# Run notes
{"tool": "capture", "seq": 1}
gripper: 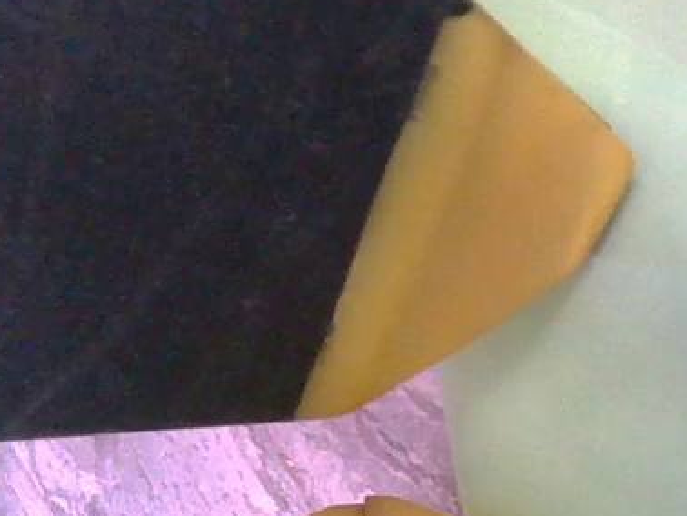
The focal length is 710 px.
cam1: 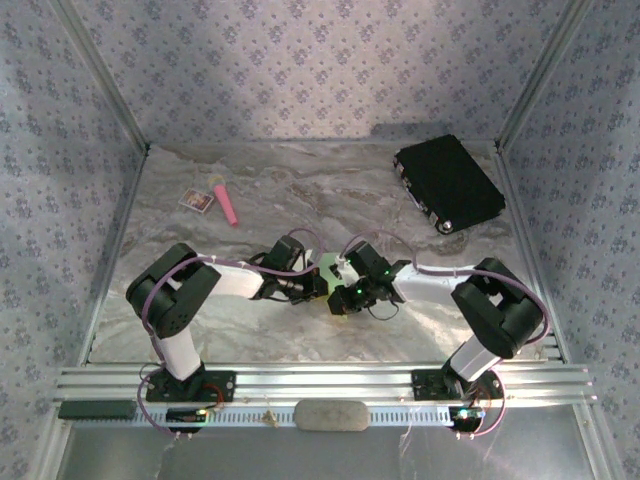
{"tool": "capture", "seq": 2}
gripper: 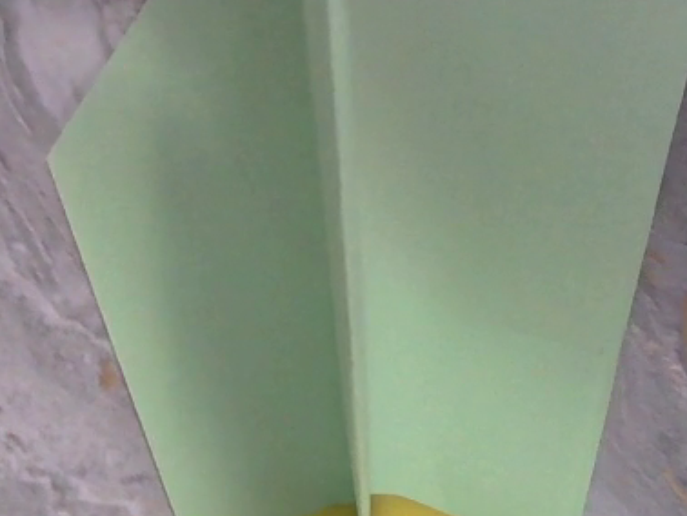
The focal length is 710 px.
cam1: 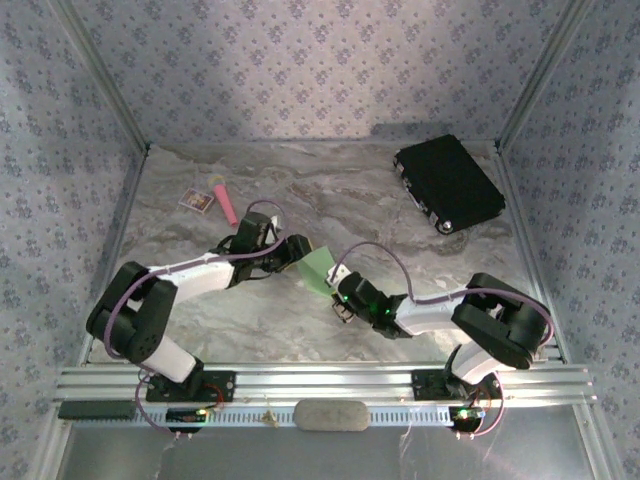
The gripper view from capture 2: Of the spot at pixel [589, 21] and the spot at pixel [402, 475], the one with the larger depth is the spot at pixel [589, 21].
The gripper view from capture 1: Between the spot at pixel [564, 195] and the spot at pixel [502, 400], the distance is 3.7 cm.
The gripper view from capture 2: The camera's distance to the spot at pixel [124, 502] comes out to 10.0 cm.
